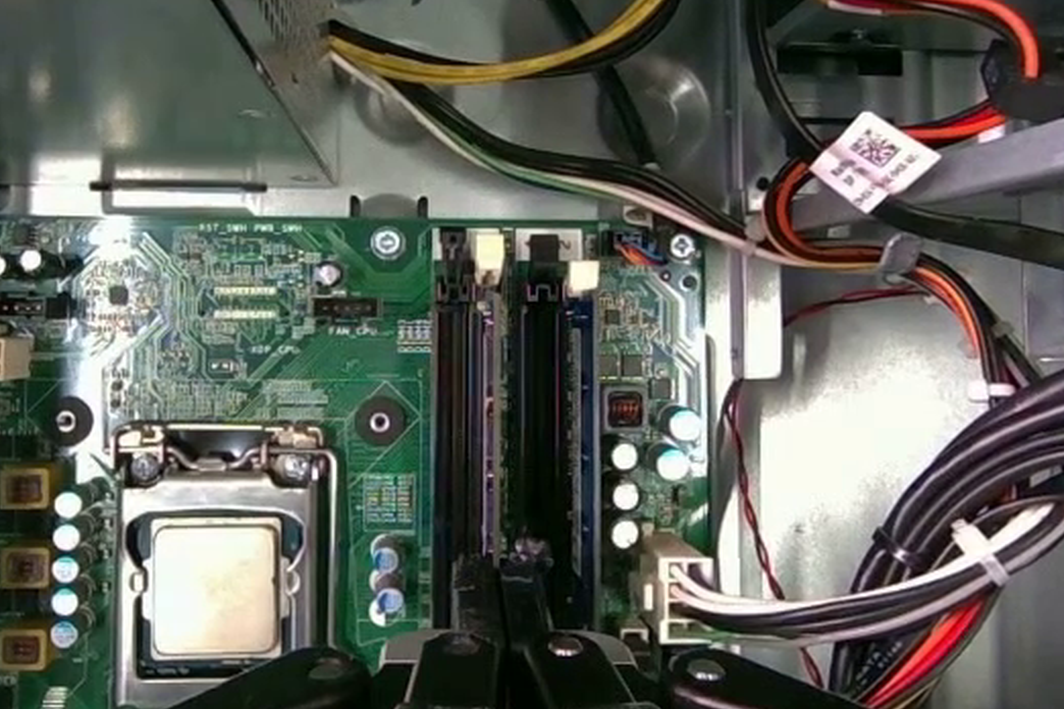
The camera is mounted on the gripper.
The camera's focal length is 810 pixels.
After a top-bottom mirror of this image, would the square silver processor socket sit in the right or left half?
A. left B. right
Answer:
A
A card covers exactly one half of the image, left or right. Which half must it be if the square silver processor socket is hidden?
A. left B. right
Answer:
A
